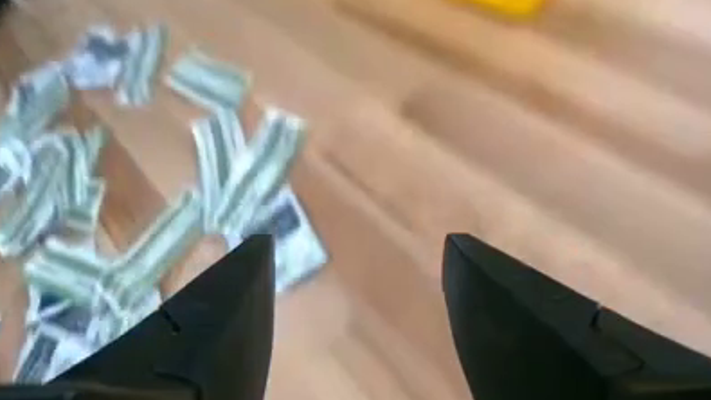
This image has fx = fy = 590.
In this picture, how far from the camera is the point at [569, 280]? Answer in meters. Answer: The camera sees the point at [569, 280] at a depth of 0.26 m.
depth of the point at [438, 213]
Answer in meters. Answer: Relative to the camera, the point at [438, 213] sits at a depth of 0.30 m.
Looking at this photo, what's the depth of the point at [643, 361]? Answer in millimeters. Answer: The point at [643, 361] lies at roughly 65 mm from the camera.
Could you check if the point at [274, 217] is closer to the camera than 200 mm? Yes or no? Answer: no
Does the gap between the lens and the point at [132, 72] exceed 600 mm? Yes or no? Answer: no
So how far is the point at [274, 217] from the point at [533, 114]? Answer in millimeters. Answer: The distance of the point at [274, 217] from the point at [533, 114] is about 151 mm.
